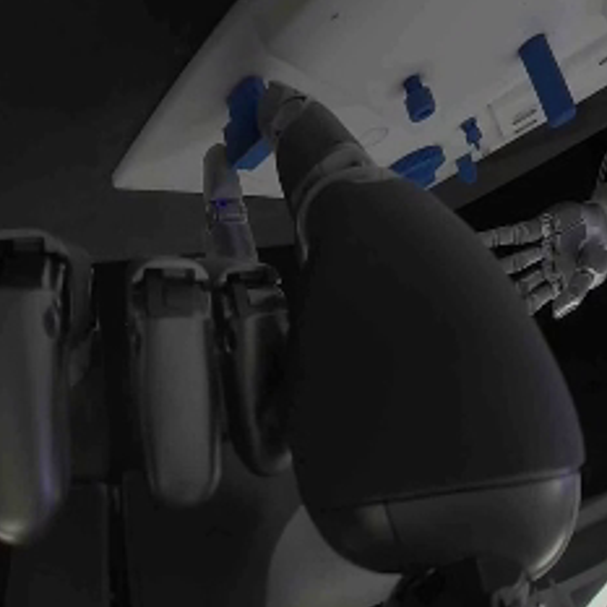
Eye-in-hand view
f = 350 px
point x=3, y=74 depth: 8.9 cm
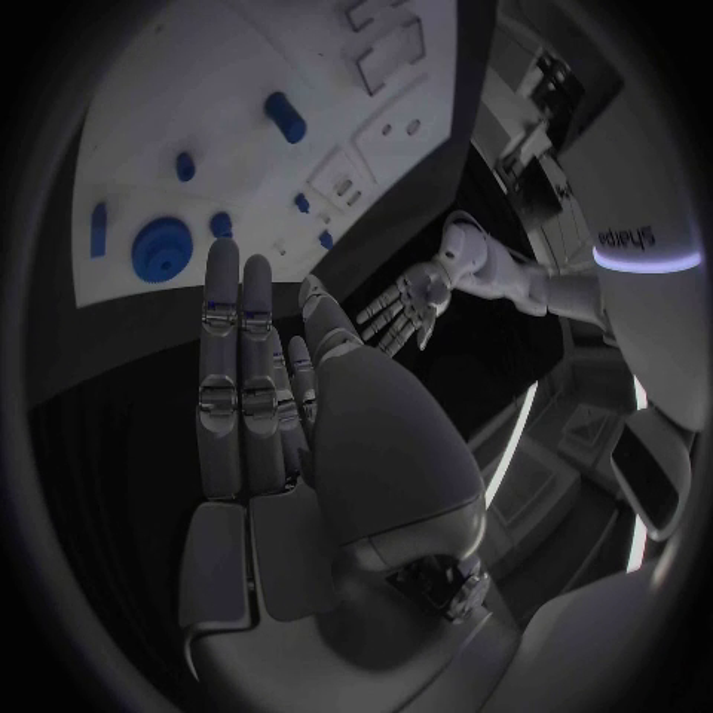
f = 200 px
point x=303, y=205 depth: 21.5 cm
